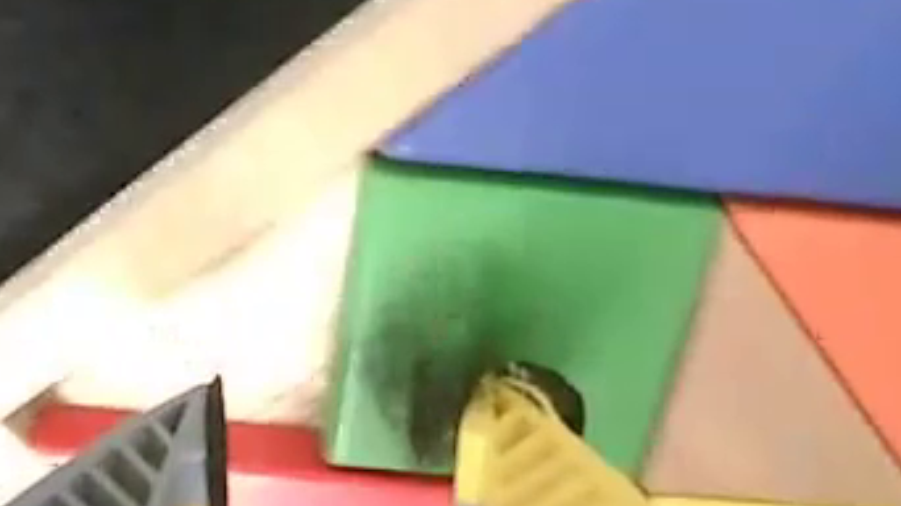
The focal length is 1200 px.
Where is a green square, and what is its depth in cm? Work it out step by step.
Location: (536, 285)
Endpoints: (341, 309), (686, 350)
Size in the image = sqrt((686 - 341)^2 + (350 - 309)^2) = 347 px
True size: about 3.6 cm
Distance = focal length * true size / size in the image = 1200 * 3.6 / 347 = 12.4 cm
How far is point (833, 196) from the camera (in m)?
0.114
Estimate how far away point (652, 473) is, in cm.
13.2
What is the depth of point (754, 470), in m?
0.131
